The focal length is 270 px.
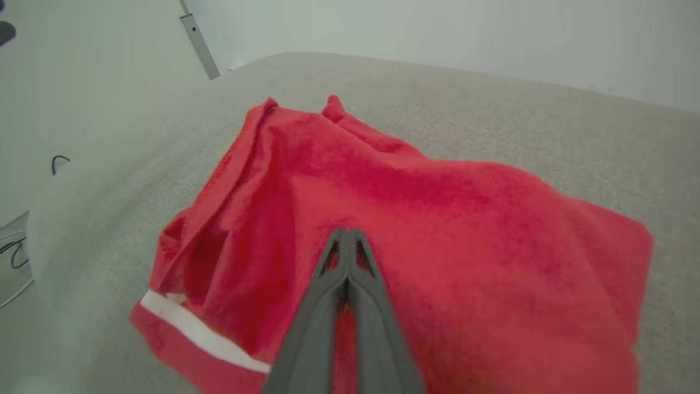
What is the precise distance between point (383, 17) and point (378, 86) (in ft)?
1.49

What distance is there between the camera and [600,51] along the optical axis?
16.47 inches

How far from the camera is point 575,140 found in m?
0.17

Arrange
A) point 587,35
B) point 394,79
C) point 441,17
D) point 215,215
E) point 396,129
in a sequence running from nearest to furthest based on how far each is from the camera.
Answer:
point 215,215, point 396,129, point 394,79, point 587,35, point 441,17

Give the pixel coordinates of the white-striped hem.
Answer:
[203,333]

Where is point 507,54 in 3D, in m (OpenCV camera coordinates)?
(0.309, -0.320, 0.512)

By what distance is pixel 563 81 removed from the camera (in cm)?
47.9

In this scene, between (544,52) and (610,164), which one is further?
(544,52)

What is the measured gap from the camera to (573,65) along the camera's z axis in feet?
1.49

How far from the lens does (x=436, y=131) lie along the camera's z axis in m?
0.21

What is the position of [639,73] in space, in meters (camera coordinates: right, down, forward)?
(0.467, -0.235, 0.402)

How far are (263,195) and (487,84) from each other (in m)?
0.24

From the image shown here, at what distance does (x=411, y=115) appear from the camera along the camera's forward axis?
0.24 meters

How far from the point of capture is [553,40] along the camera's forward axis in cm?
45.2

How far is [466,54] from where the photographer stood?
0.56 meters

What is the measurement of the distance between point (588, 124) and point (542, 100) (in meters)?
0.05

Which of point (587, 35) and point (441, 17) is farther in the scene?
point (441, 17)

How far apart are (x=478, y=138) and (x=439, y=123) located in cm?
3.8
